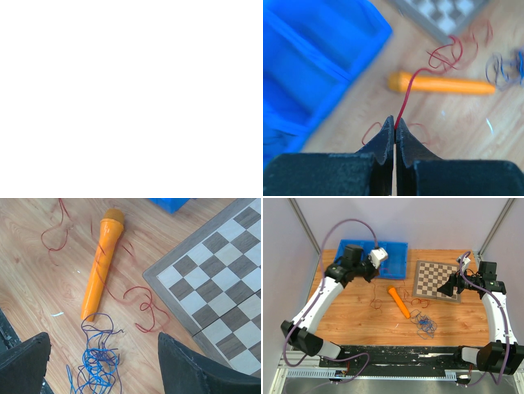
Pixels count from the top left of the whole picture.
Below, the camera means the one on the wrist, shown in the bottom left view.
From the fingertips, the distance to the chequered wooden board at 246,280 comes to 28 cm.
To bring the tool in line with the orange plastic cylinder at 99,270, nudge it left.
To be level with the orange plastic cylinder at 99,270, the gripper must still advance 25 cm.
